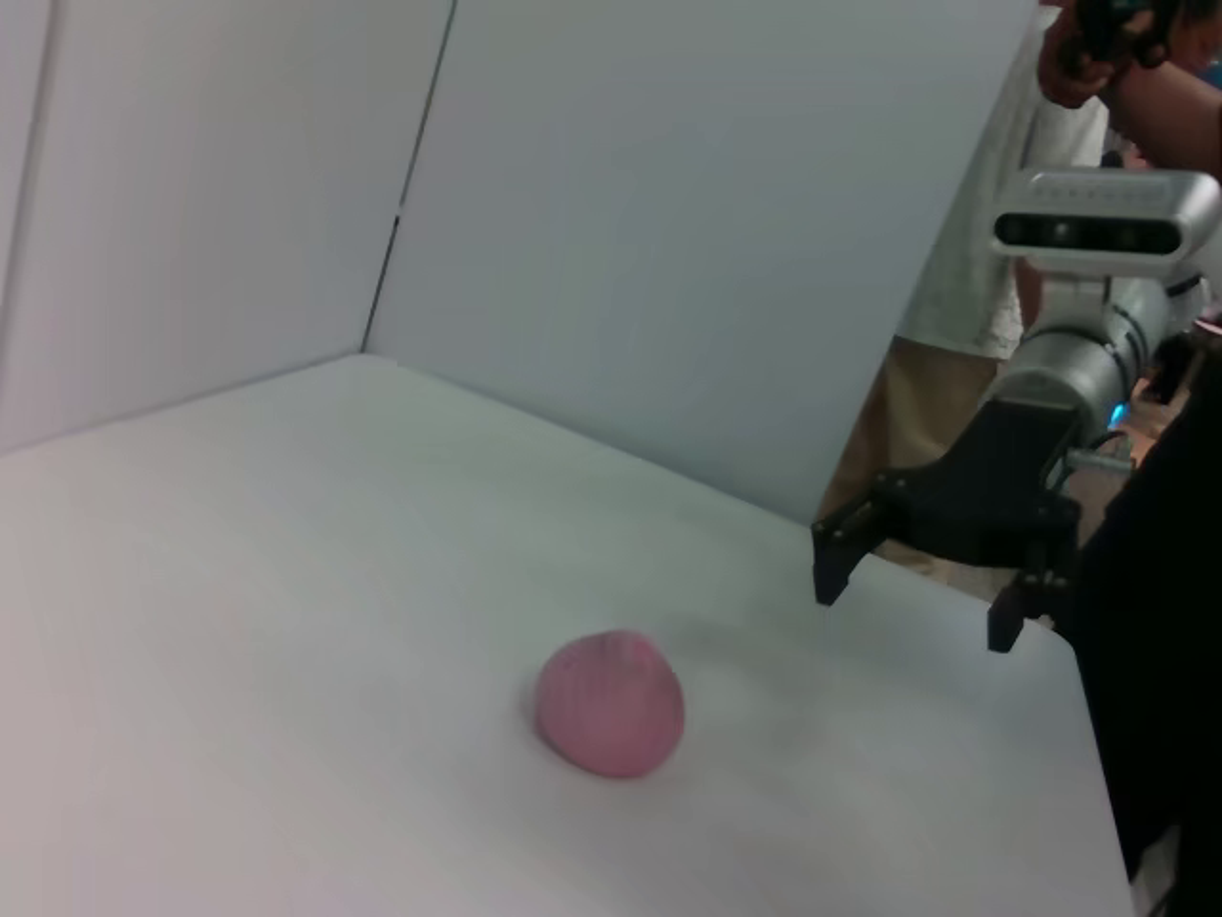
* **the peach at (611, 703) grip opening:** 0.063 meters
